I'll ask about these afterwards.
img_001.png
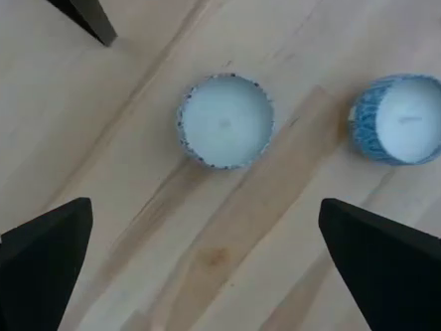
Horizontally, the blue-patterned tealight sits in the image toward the right.
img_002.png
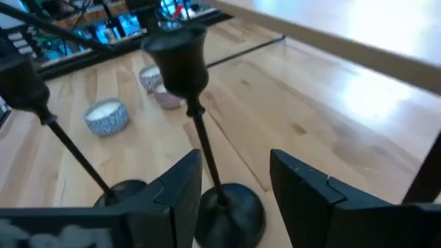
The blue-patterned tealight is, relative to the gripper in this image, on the left.
